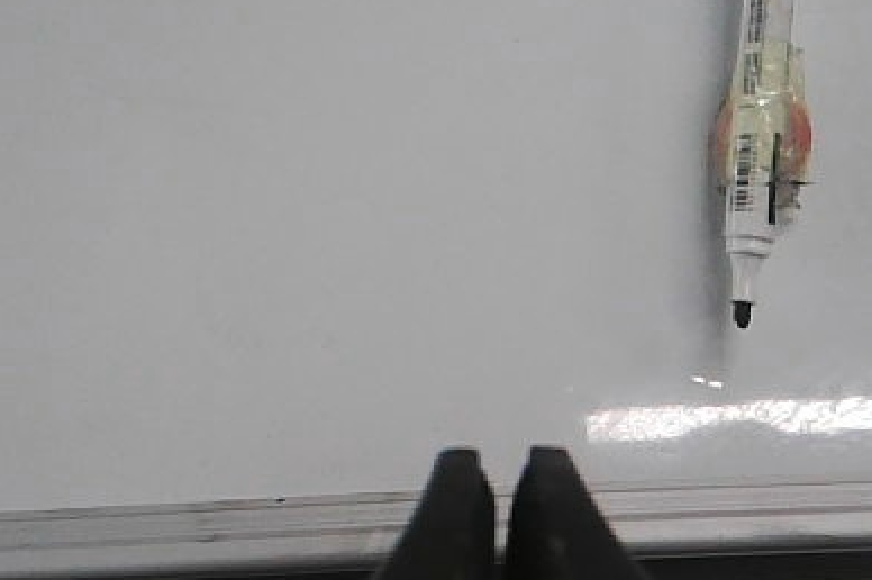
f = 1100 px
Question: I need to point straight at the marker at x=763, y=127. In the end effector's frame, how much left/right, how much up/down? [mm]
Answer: 82 mm right, 21 mm down

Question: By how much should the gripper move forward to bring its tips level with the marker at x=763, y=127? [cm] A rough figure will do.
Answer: 22 cm

